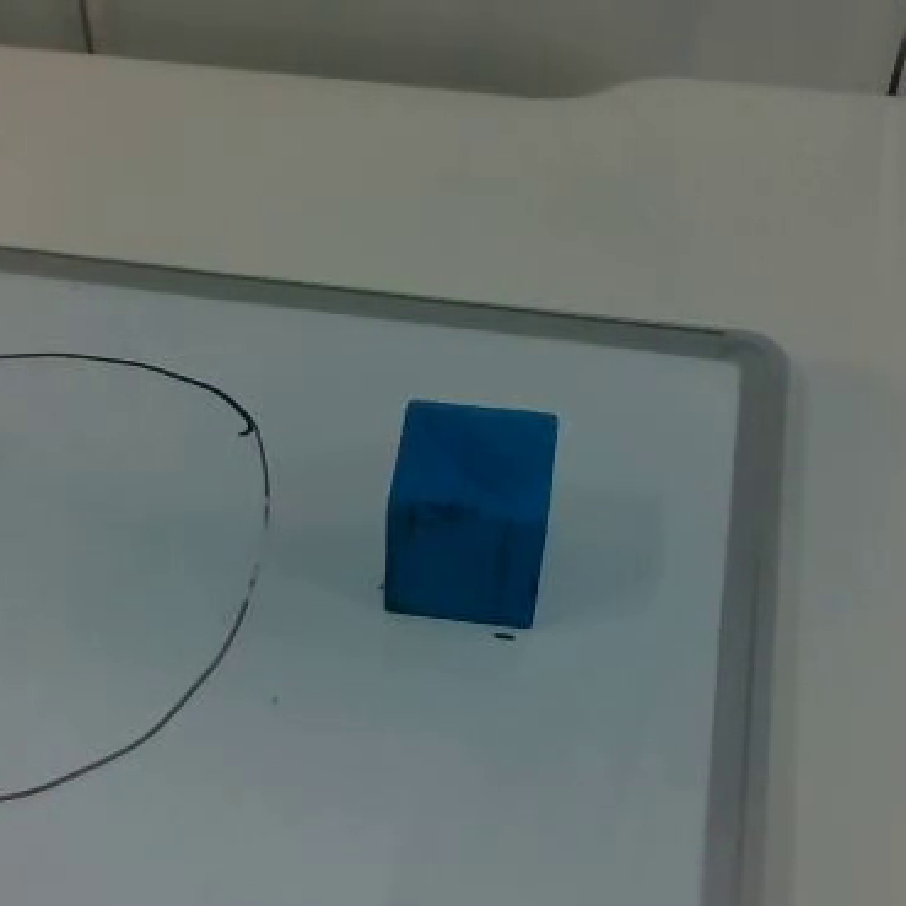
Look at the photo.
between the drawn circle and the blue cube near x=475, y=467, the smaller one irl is the blue cube.
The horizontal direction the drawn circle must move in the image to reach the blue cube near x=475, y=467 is right.
